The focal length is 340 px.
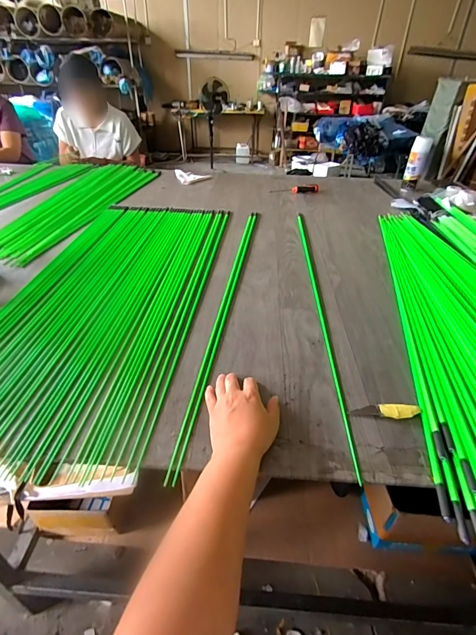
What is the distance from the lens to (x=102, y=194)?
4.141 feet

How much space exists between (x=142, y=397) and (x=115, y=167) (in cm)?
131.0

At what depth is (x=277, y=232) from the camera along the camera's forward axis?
3.393 ft

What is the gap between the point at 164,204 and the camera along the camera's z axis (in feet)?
3.919

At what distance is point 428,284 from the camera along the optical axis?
749 millimetres

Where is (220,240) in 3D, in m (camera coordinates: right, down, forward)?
(-0.050, -0.216, 0.967)

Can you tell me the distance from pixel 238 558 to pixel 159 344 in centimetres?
37.5

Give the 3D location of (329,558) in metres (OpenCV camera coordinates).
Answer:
(0.243, 0.639, 0.911)

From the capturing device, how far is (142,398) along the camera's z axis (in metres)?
0.508

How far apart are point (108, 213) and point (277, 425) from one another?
93.7 centimetres

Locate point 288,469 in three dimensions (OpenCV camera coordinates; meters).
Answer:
(0.061, 0.184, 0.416)

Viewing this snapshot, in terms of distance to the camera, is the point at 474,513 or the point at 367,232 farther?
the point at 367,232

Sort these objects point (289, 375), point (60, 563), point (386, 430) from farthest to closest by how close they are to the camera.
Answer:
point (60, 563) > point (289, 375) > point (386, 430)

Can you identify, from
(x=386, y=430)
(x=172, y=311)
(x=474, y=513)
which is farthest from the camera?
(x=172, y=311)

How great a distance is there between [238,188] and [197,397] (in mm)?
1067

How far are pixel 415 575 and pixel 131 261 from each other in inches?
45.44

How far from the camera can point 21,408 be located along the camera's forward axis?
1.603 feet

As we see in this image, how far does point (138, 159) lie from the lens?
6.355 ft

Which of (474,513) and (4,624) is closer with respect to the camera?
(474,513)

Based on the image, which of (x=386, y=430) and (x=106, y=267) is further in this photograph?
(x=106, y=267)

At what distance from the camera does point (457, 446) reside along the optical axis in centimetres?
43.3

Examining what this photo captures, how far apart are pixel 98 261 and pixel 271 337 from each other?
1.593ft

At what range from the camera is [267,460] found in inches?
16.66
